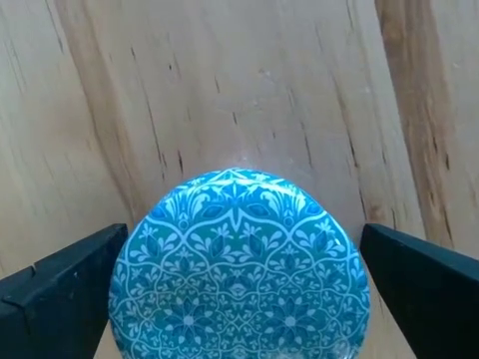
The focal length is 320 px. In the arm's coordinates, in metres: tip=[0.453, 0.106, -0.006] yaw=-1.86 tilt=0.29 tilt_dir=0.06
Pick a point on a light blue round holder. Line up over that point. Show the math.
Light blue round holder: at (239, 269)
Where the gripper would land: (252, 235)
Error right in the image ≈ -0.002 m
Error up in the image ≈ 0.001 m
Image right, in the arm's axes = (cos(yaw), sin(yaw)) = (cos(-1.86), sin(-1.86)) = (-0.285, -0.958)
Image up, in the arm's axes = (-sin(yaw), cos(yaw)) = (0.958, -0.285)
Move = error right × image right + error up × image up = -0.002 × (-0.285, -0.958) + 0.001 × (0.958, -0.285) = (0.002, 0.002) m
Target = tip + move = (0.453, 0.106) + (0.002, 0.002) = (0.455, 0.108) m
Length of the move = √(0.002² + 0.002²) = 0.003 m
Lined up already (within 0.02 m)? 0.003 < 0.02, so yes
